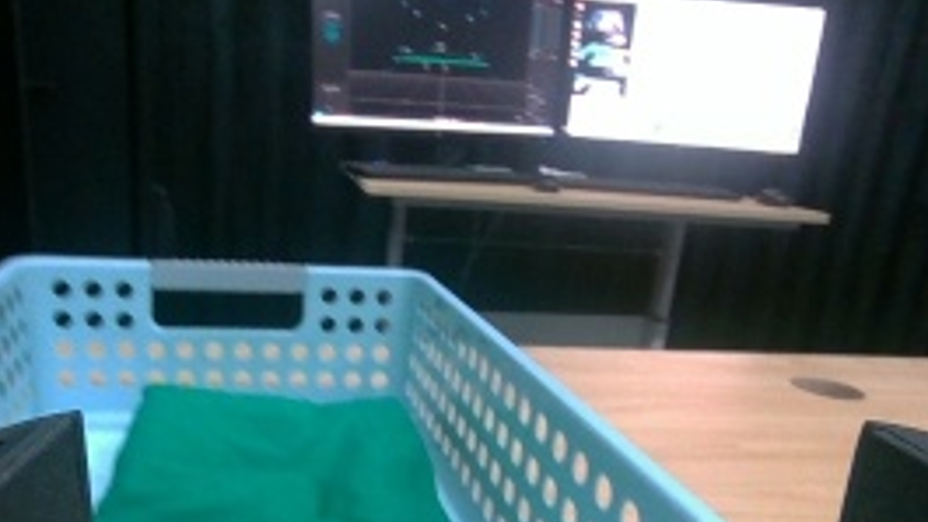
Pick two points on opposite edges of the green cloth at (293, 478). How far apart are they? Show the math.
Real size ≈ 12.2 cm
Endpoints: (113, 478), (432, 478)
Apparent size = 432 - 113 = 319 px
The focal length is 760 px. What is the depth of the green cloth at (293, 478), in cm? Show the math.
Distance = focal length · real size / apparent size = 760 · 12.2 / 319 = 29.1 cm
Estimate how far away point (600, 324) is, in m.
2.070
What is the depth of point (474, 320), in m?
0.328
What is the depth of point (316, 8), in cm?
168.6
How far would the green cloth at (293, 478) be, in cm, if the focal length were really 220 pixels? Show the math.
Distance = focal length · real size / apparent size = 220 · 12.2 / 319 = 8.4 cm
